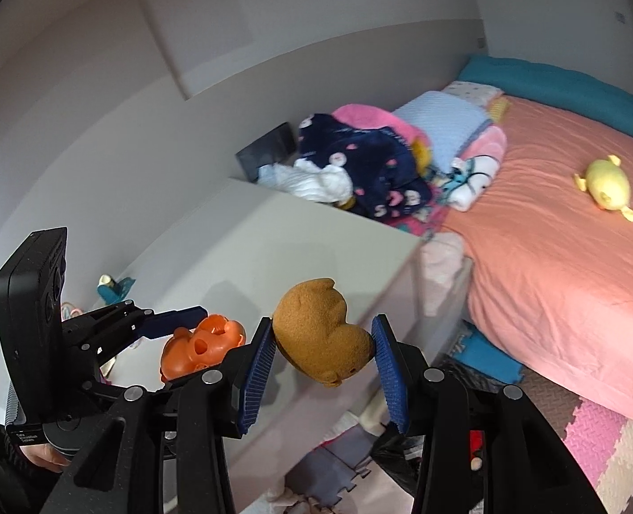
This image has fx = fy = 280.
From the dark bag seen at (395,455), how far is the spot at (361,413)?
Roughly 10 inches
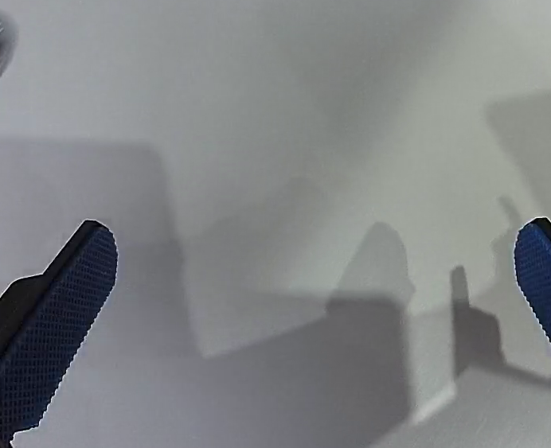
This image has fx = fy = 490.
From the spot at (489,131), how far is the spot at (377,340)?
Roughly 4 inches
